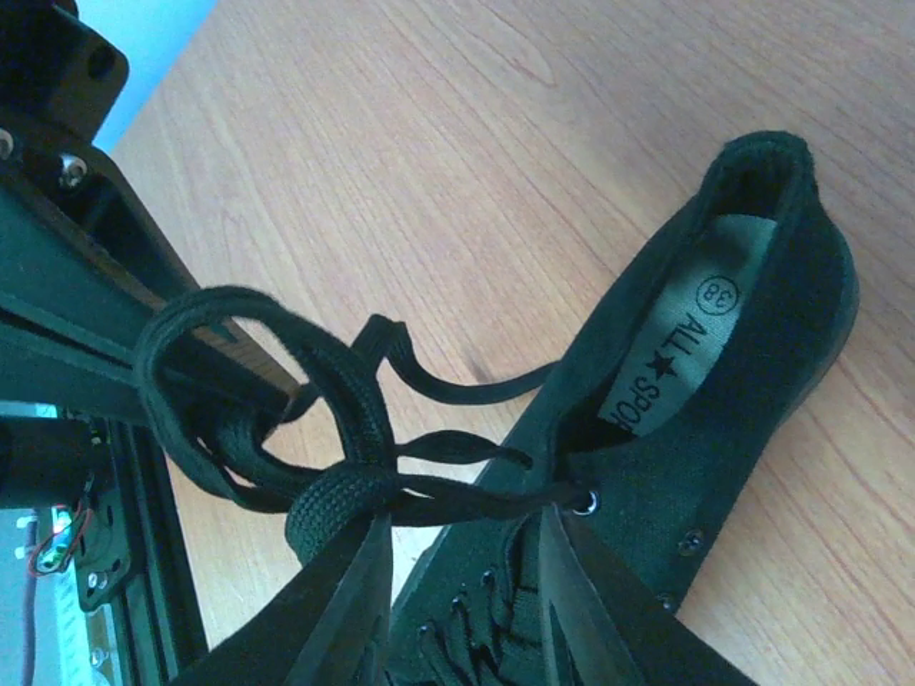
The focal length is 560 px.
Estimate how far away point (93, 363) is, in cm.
8.9
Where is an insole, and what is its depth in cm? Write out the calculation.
Position in the image: (675, 350)
Edges: (629, 431), (751, 216)
Apparent size = √((751 - 629)² + (431 - 216)²) = 247 px
Real size ≈ 7.6 cm
Distance = focal length · real size / apparent size = 560 · 7.6 / 247 = 17.2 cm
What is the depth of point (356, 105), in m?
0.33
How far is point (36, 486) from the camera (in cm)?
36.2
